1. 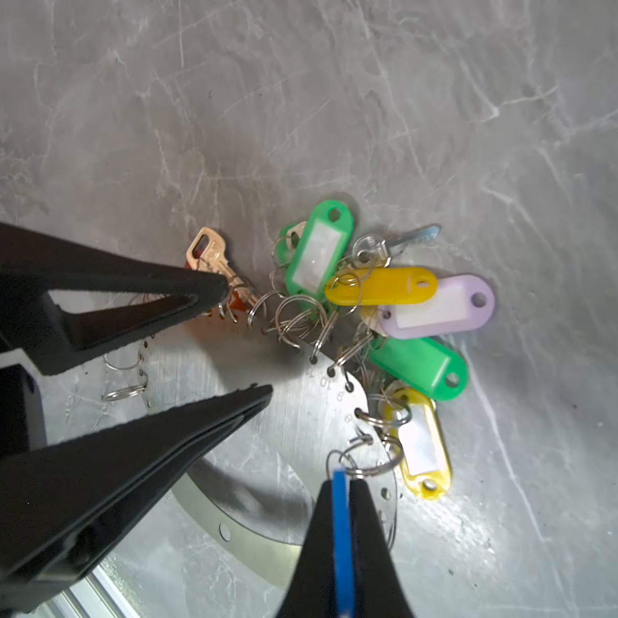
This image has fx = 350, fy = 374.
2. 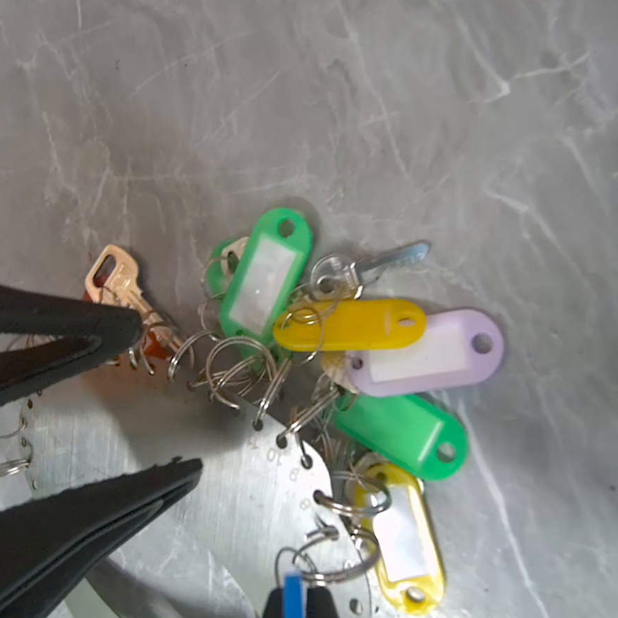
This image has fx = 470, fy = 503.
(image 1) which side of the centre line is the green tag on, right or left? Right.
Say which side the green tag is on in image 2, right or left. Right.
